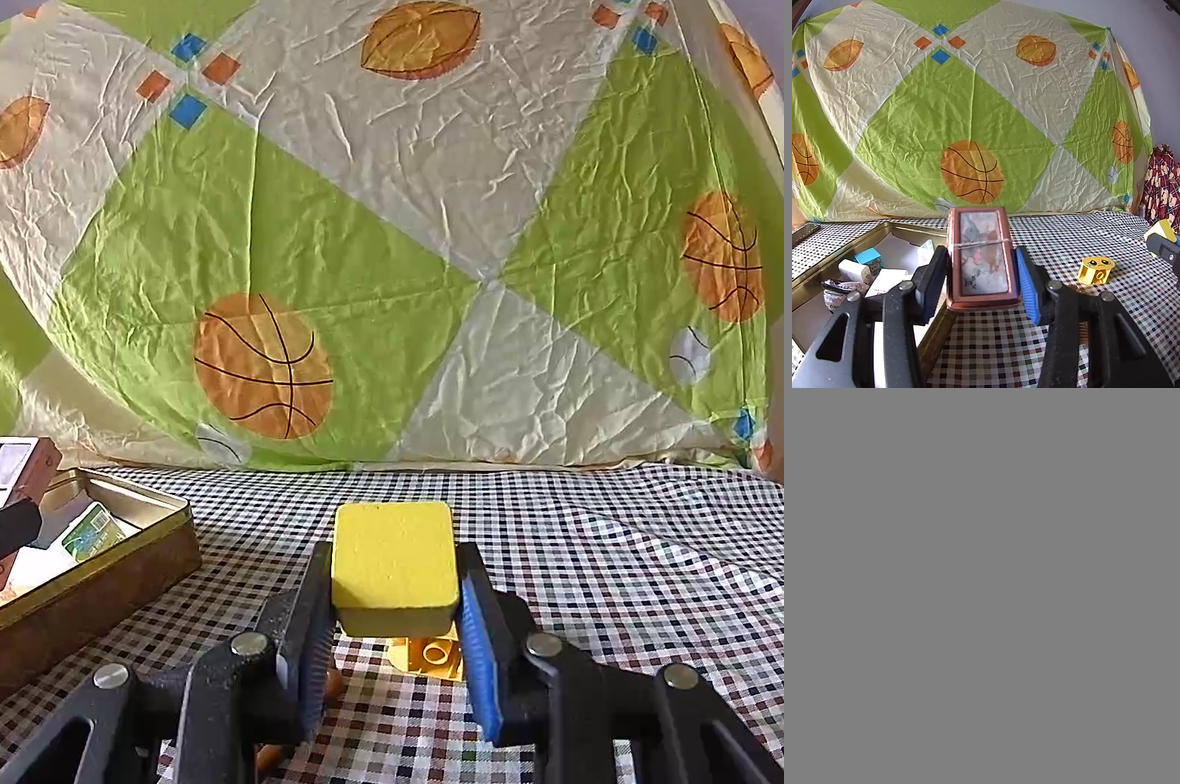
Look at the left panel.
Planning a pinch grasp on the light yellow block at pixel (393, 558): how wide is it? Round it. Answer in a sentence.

Side to side, the width of the light yellow block at pixel (393, 558) is about 1 in.

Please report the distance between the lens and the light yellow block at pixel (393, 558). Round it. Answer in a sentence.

The depth of the light yellow block at pixel (393, 558) is 4 in.

